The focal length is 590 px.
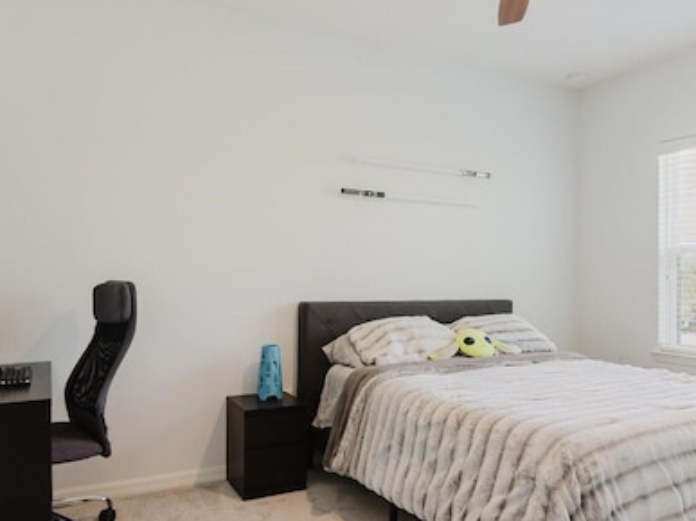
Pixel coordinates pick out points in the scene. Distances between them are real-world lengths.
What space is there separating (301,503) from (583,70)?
3699 millimetres

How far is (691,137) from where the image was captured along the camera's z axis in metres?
3.98

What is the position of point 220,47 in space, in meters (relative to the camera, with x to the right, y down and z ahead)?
(-0.74, -1.26, 3.68)

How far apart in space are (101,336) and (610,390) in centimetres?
242

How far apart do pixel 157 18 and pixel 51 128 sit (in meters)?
0.86

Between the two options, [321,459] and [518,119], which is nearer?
[321,459]

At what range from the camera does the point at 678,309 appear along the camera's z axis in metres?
4.11

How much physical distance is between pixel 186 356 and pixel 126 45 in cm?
176

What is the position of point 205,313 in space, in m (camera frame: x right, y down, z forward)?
(-0.83, 0.32, 3.54)

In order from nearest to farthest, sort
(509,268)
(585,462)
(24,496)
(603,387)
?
(585,462) < (24,496) < (603,387) < (509,268)

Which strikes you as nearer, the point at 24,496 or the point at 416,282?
the point at 24,496

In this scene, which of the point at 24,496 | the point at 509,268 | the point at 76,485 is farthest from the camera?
the point at 509,268

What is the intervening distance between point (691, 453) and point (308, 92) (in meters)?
3.02

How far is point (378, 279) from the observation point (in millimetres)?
4034

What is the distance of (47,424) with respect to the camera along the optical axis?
218 cm

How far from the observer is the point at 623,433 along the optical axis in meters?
1.87

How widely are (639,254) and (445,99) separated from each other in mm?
1902

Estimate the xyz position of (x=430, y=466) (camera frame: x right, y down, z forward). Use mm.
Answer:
(336, 835, 2295)

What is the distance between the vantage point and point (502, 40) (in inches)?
155

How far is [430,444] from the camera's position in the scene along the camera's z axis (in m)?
2.33

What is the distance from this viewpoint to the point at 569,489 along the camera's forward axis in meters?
1.67

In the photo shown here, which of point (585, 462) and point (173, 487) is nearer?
point (585, 462)

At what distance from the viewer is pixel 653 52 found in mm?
4044
